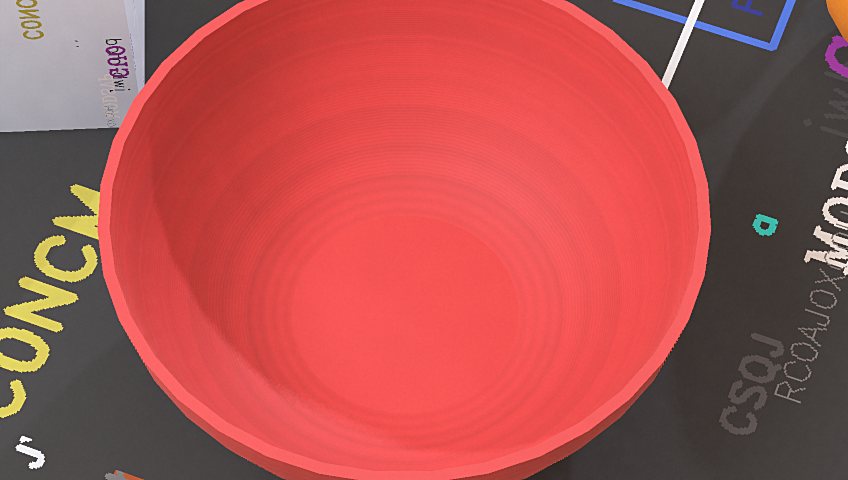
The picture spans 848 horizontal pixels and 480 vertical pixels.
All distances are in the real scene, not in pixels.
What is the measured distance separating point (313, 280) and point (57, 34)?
95 mm

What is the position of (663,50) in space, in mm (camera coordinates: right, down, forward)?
(69, -54, 760)

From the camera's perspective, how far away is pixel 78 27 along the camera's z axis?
2.307 ft

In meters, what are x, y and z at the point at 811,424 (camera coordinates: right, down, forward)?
(0.102, 0.048, 0.698)

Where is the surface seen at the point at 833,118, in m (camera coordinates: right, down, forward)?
(0.115, -0.034, 0.748)

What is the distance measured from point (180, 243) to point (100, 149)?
56 mm

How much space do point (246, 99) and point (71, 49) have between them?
4.9 centimetres

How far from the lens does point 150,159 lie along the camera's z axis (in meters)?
0.69

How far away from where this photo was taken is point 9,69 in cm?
71.8

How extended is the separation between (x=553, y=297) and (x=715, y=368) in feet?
0.15

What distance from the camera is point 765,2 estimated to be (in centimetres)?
76.8

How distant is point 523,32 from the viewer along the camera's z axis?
0.71 meters

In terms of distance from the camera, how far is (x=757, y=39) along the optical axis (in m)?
0.76

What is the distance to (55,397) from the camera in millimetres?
701

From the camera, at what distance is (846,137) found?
0.74 metres

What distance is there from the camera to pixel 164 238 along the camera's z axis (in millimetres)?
694

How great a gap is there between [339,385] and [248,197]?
0.193ft
